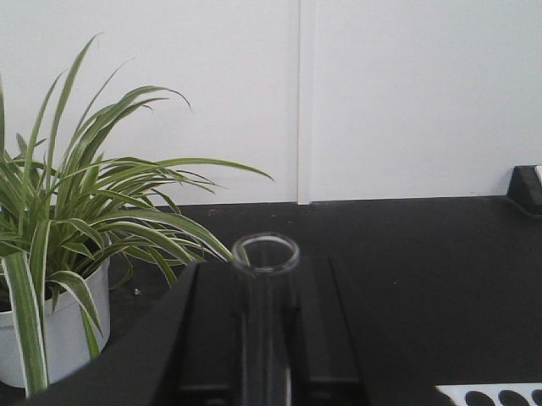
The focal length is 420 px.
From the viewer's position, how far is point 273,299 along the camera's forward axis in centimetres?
9.4

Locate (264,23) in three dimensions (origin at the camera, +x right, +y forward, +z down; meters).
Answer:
(0.005, 0.739, -0.286)

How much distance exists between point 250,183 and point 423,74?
1.288 ft

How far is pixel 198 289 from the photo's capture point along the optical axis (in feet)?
0.327

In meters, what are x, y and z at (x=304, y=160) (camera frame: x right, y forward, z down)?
(0.086, 0.846, -0.051)

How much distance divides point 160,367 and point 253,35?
2.429 feet

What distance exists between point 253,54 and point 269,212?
1.012ft

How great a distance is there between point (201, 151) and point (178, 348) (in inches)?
30.27

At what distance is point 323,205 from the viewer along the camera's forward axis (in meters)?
0.874

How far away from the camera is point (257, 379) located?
9.7 centimetres

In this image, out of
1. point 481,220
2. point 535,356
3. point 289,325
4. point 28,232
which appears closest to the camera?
point 289,325

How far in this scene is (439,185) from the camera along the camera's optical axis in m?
0.883

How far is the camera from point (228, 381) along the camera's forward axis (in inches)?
2.85

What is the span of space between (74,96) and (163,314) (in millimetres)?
793

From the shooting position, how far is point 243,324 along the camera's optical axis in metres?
0.093

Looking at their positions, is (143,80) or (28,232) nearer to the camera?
(28,232)

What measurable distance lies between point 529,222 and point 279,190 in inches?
18.74

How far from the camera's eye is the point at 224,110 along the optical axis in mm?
803

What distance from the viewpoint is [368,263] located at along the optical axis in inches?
26.93

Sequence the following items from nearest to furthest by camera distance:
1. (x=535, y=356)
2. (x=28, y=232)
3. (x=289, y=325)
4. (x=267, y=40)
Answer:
(x=289, y=325)
(x=28, y=232)
(x=535, y=356)
(x=267, y=40)

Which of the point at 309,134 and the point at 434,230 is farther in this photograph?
the point at 309,134

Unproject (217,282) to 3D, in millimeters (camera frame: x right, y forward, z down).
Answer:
(-11, 102, 24)
